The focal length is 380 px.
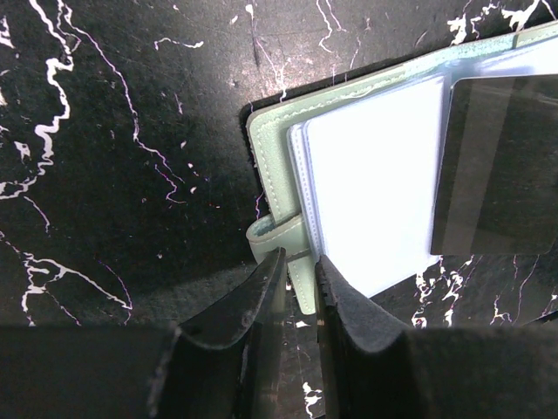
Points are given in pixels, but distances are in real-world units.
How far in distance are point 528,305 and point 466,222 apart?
0.505ft

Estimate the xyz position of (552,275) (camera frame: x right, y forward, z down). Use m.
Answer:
(0.191, 0.248, 0.046)

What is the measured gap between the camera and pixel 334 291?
0.327 ft

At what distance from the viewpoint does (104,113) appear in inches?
4.34

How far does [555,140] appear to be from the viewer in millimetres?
127

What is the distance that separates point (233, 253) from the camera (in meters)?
0.15

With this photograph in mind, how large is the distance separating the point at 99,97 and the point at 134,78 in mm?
11

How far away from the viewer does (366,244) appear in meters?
0.16

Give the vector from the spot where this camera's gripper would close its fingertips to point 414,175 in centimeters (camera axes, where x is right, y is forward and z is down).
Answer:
(4.8, 0.1, -3.3)

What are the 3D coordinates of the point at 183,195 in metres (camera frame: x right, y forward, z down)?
(-0.032, 0.131, -0.005)

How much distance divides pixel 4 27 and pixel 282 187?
0.09 m

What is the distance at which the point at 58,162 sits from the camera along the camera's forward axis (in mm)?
114

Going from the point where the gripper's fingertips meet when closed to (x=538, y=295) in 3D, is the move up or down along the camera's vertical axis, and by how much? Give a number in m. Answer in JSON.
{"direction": "down", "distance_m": 0.043}

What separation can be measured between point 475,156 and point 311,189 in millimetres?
65

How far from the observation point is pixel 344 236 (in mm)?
157

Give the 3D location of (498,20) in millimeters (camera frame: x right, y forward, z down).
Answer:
(80, 132, -69)

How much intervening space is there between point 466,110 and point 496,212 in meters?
0.05

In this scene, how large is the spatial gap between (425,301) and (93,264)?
6.76 inches

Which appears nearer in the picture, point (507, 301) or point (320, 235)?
point (320, 235)

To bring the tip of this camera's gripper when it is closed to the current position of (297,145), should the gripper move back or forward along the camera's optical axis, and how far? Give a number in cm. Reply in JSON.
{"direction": "back", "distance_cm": 2.2}

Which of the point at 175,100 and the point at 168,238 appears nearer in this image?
the point at 175,100

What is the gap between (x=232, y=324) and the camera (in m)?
0.08

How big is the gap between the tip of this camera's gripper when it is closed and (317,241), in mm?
11

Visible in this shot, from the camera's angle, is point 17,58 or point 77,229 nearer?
point 17,58

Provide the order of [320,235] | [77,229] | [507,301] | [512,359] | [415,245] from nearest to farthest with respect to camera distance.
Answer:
[512,359], [77,229], [320,235], [415,245], [507,301]

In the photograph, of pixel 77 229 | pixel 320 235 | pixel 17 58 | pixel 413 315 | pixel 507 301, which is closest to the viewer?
pixel 17 58

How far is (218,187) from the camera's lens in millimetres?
133
